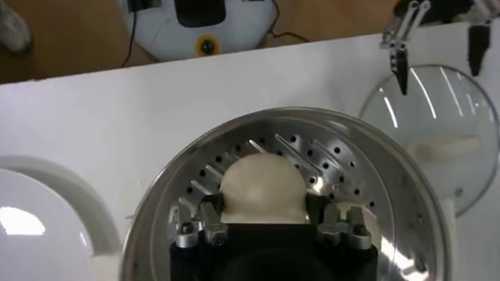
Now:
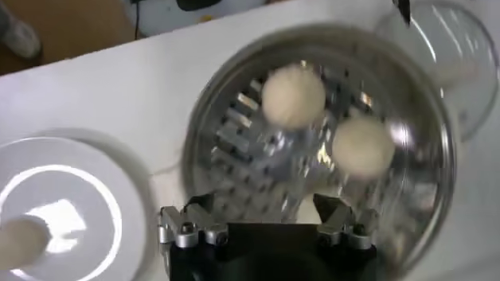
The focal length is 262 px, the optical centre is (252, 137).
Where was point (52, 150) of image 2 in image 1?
out of view
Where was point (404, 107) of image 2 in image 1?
[395, 198]
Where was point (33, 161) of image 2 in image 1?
out of view
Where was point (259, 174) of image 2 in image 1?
hidden
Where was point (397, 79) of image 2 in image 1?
[391, 170]
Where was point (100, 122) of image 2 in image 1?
[62, 155]
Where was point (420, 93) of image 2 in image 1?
[415, 194]
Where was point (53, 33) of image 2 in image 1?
[46, 28]
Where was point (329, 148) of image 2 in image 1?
hidden
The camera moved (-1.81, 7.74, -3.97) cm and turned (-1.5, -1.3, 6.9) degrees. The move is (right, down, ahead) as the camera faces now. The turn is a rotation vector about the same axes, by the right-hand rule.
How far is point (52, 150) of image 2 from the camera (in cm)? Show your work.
Same point in image 1: out of view, so can't triangulate
Depth ≈ 42.6 cm
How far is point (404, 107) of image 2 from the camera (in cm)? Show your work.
Same point in image 1: (395, 198)
Lens distortion: small
Corrected for the turn = (395, 198) rotated by (1.5, 1.3, -6.9) degrees = (408, 173)
Shift in y = 173 - 107 = 66 px
Pixels from centre = 173 - 137 = 36 px
Depth = (focal length * move down - pixels from centre * move ahead) / shift = (262 * 7.74 - 36 * (-3.97)) / 66 = (2027.88 - (-142.92)) / 66 = 2170.8 / 66 = 32.9 cm
